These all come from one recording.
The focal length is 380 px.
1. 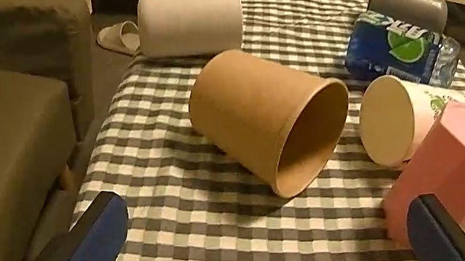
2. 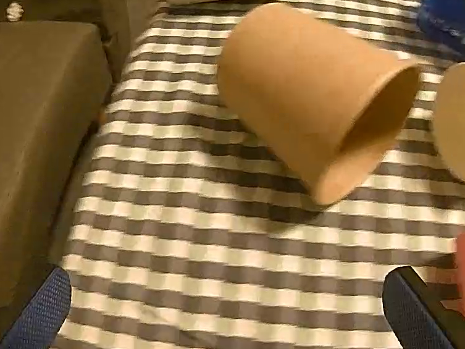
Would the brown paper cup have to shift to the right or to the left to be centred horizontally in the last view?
left

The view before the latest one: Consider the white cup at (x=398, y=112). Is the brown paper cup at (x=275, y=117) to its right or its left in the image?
left

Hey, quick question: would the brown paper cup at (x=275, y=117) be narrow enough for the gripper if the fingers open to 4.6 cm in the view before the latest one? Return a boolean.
false

